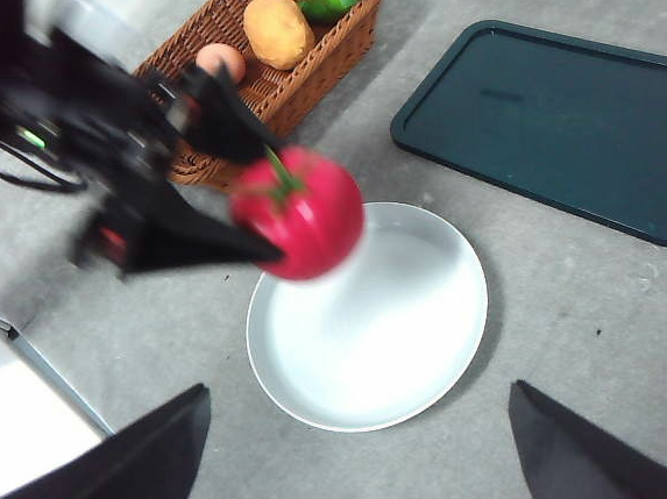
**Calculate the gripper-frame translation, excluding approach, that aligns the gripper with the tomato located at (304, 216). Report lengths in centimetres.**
Left 2.8 cm / up 0.4 cm

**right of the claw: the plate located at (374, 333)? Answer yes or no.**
Yes

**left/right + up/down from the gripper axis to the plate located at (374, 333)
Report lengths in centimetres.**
Right 1.0 cm / down 11.1 cm

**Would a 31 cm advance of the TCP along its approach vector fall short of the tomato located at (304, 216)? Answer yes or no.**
No

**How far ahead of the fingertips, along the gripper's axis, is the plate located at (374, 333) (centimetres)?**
24.3 cm

